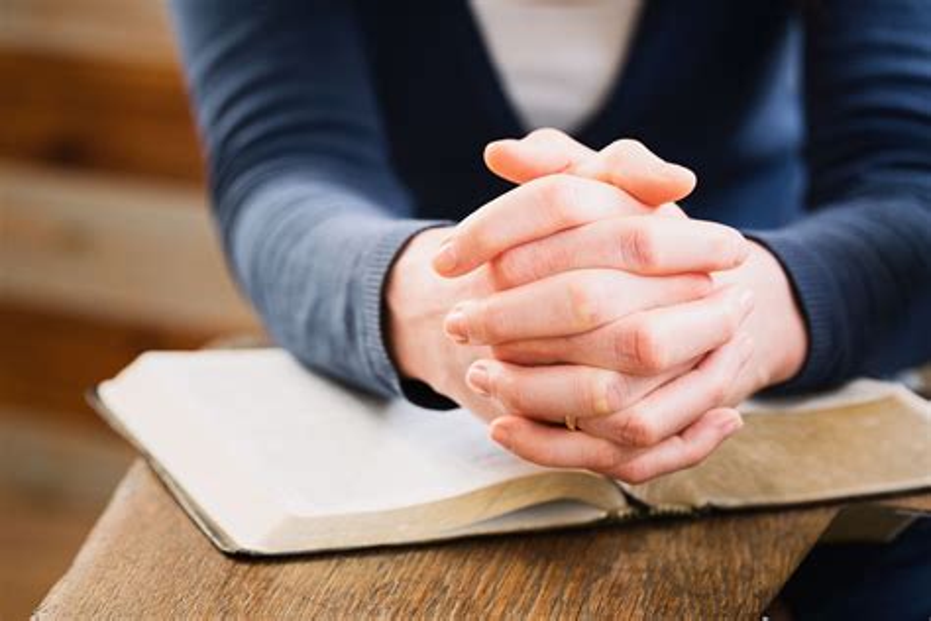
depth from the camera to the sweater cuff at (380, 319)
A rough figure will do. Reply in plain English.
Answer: The sweater cuff at (380, 319) sits about 32 inches away.
